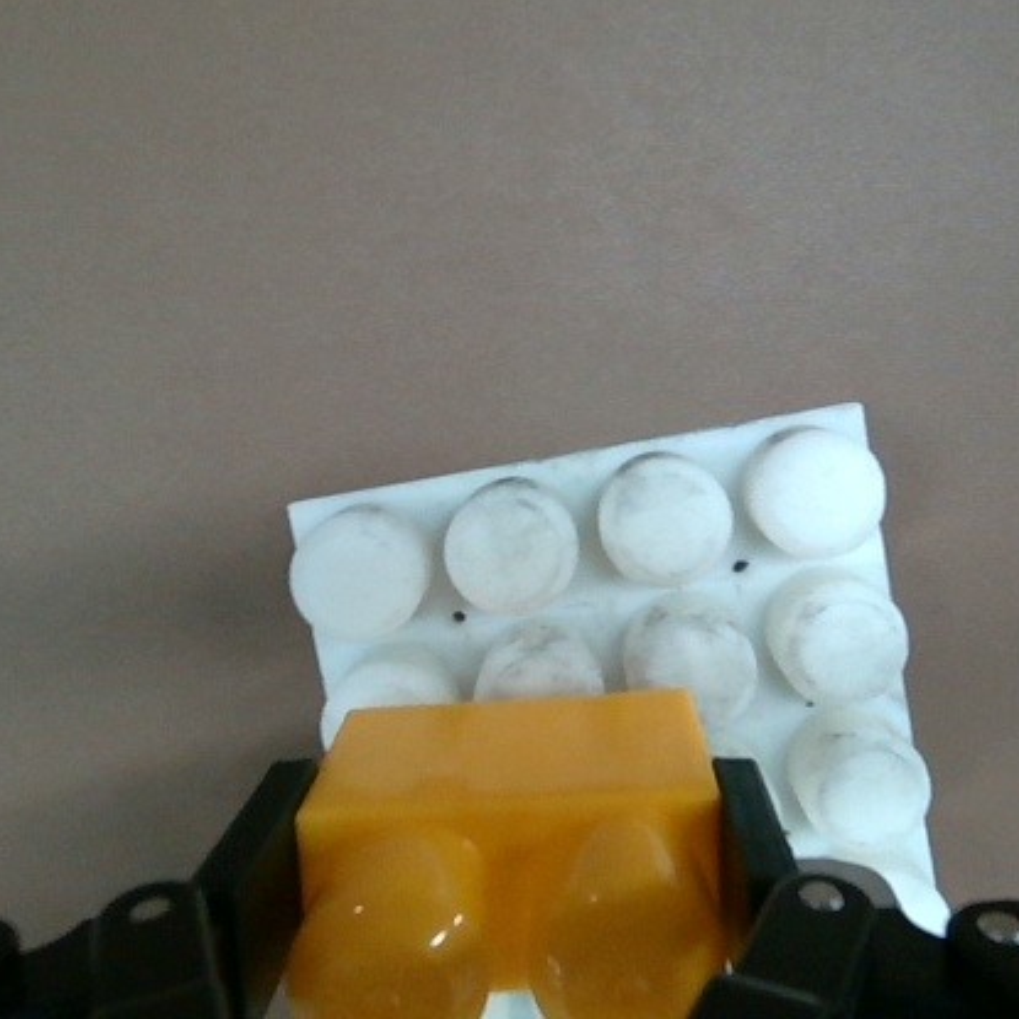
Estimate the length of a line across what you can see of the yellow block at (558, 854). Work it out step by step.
True size ~ 5.9 cm
Opposite edges: (300, 854), (715, 854)
Size in pixels = 715 - 300 = 415 px
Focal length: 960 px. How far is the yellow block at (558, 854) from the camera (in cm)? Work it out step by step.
Distance from the camera = focal length * true size / size in pixels = 960 * 5.9 / 415 = 13.6 cm
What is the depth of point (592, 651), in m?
0.206
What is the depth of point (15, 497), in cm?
21.3
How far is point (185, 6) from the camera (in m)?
0.206
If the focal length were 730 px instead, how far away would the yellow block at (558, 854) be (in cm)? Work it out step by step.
Distance from the camera = focal length * true size / size in pixels = 730 * 5.9 / 415 = 10.4 cm
